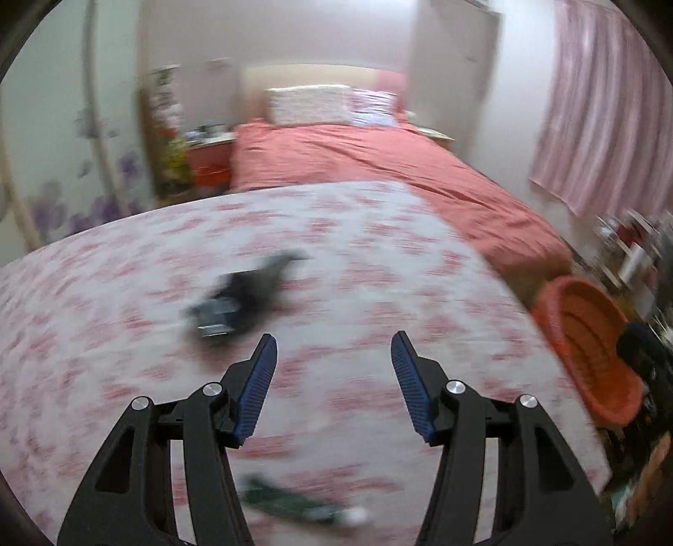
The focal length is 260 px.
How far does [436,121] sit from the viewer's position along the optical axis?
236.8cm

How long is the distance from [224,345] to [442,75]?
3.076 meters

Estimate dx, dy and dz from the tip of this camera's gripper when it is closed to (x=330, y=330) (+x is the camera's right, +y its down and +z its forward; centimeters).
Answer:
(-0.4, 1.4, 9.1)

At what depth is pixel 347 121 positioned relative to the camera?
187.2 cm

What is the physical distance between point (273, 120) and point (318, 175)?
1.086m

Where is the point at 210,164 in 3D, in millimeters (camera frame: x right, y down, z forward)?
(-974, -857, 1740)

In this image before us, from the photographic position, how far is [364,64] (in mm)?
1794

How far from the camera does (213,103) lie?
167.3cm

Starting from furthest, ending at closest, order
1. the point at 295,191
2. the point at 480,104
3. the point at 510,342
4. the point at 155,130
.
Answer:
1. the point at 480,104
2. the point at 155,130
3. the point at 295,191
4. the point at 510,342

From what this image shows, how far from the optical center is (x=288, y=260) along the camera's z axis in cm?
22.3

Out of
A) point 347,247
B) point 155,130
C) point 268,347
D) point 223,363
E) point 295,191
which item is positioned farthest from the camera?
point 155,130

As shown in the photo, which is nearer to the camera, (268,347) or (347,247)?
(268,347)

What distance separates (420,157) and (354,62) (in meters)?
1.279

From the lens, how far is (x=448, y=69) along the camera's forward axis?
1.944 metres

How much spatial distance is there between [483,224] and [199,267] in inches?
37.99

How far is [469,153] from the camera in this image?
8.951ft

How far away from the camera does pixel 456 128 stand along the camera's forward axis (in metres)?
2.475

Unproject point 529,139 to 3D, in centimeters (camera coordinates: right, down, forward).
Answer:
(200.2, -139.2, 184.8)

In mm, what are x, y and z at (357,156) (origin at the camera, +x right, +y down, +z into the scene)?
(121, -652, 1337)

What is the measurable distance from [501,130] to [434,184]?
82.38 inches

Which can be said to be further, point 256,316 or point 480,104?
point 480,104

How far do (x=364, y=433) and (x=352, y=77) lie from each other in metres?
2.473

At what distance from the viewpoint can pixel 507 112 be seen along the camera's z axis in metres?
1.969

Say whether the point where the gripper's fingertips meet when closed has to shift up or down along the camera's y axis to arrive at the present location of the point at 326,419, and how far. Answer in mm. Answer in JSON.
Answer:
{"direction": "down", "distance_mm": 69}

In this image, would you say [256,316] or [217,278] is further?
[217,278]

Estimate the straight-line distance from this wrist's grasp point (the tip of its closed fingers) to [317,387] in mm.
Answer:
74

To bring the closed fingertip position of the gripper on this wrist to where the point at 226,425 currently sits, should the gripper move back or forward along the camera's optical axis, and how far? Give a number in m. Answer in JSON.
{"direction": "back", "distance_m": 0.069}
